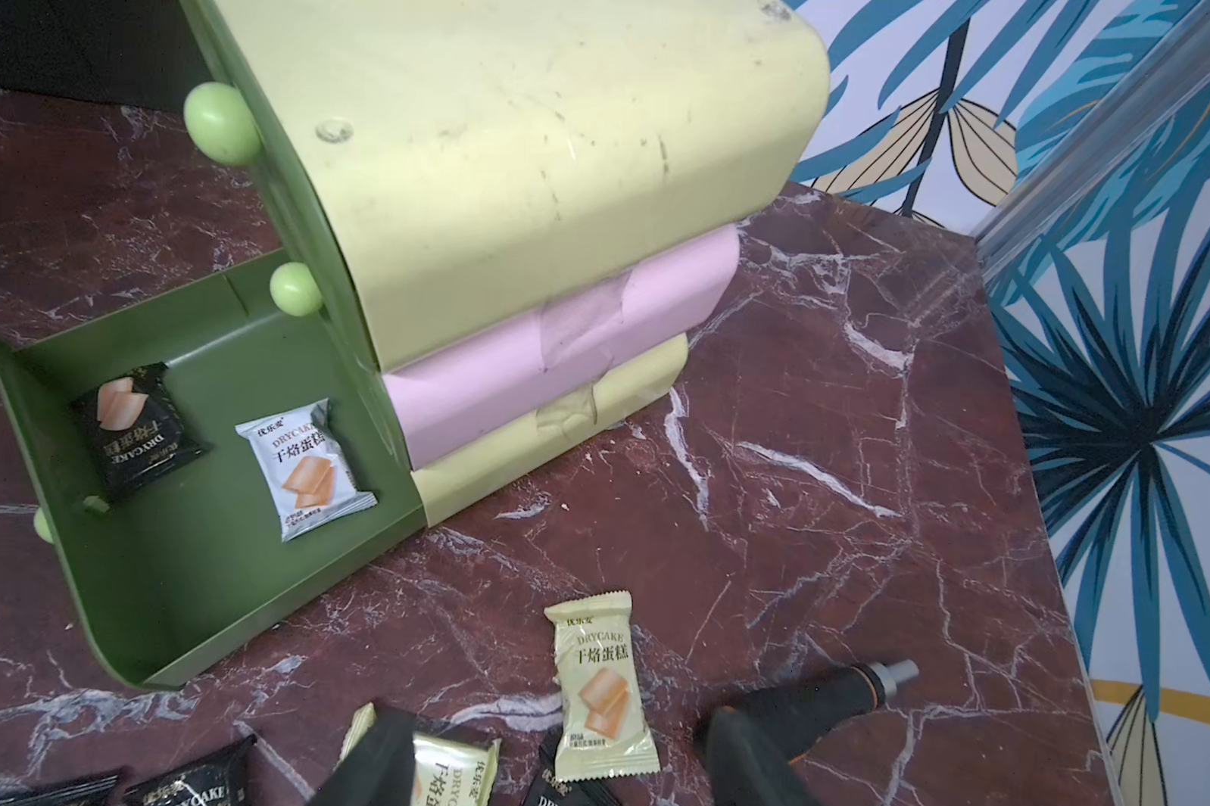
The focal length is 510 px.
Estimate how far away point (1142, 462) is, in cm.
39.7
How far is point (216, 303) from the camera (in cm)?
33.3
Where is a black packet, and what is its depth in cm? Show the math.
Position in the image: (135, 439)
Edges: (111, 381), (154, 479)
Span in the image = sqrt((154 - 111)^2 + (479 - 381)^2) = 107 px
True span ≈ 6.6 cm
Distance = focal length * true span / span in the image = 510 * 6.6 / 107 = 31.5 cm
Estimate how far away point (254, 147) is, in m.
0.17
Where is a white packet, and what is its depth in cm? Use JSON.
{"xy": [307, 468], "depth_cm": 30.8}
